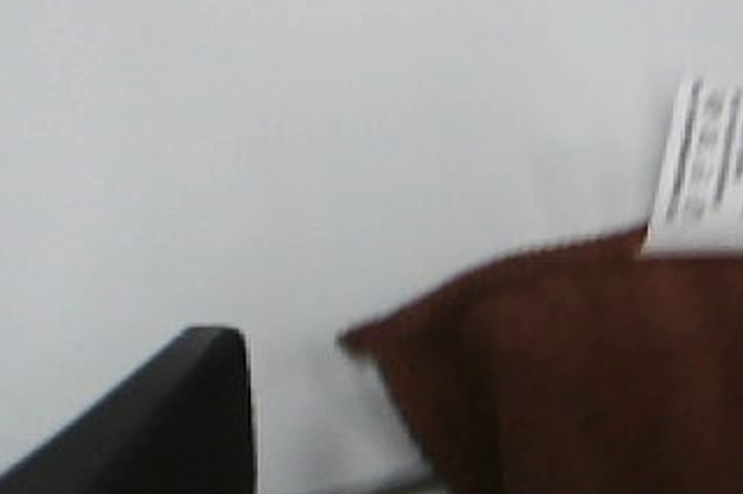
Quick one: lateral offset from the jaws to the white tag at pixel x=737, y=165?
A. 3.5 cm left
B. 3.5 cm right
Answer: B
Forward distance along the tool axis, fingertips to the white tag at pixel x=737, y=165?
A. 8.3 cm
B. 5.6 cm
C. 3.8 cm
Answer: A
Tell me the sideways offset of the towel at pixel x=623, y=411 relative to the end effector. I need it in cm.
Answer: 1.4 cm right.
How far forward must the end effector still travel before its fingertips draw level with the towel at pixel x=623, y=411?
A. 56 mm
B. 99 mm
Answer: A
